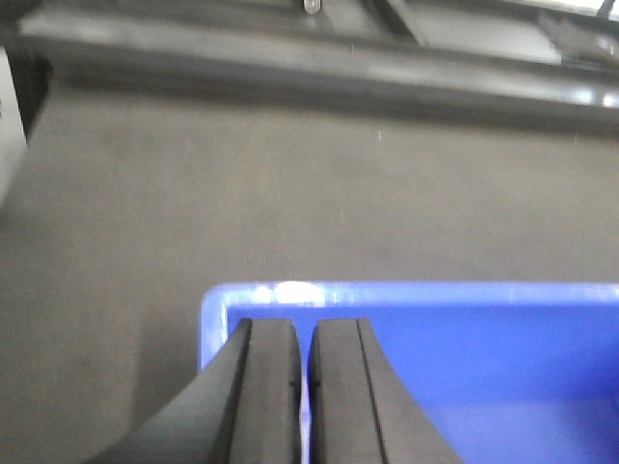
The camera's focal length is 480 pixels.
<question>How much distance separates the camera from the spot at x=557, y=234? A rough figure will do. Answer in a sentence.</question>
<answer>Seen from the camera, the spot at x=557, y=234 lies at a depth of 0.76 m.</answer>
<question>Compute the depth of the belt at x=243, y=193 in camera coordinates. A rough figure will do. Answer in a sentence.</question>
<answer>The belt at x=243, y=193 has a depth from the camera of 0.70 m.</answer>
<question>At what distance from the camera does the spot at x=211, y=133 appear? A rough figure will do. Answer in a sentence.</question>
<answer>From the lens, the spot at x=211, y=133 is about 0.82 m away.</answer>
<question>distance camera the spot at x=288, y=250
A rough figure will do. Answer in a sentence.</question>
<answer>The spot at x=288, y=250 has a depth from the camera of 0.63 m.</answer>
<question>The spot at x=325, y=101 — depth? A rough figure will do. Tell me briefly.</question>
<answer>The camera depth at the spot at x=325, y=101 is 0.91 m.</answer>
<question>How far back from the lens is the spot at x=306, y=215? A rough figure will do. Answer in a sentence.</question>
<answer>From where the picture was taken, the spot at x=306, y=215 is about 0.70 m away.</answer>
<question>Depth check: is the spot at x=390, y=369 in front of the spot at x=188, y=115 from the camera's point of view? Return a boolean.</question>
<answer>true</answer>
